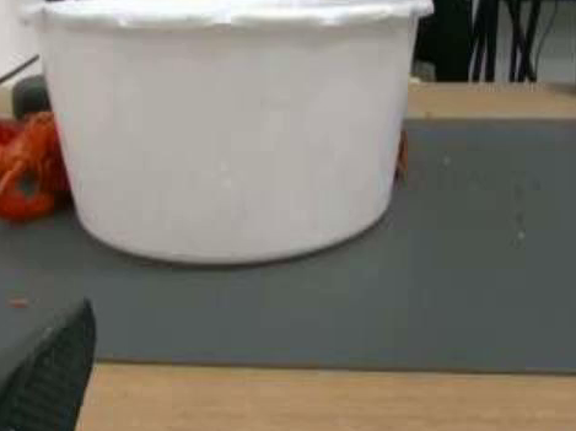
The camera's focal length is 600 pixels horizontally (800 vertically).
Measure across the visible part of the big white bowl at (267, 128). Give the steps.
True size ≈ 17.6 cm
Edges: (59, 133), (402, 125)
Apparent size = √((402 − 59)² + (133 − 125)²) = 343 px
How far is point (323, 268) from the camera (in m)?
0.288
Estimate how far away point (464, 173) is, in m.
0.418
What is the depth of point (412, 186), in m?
0.397
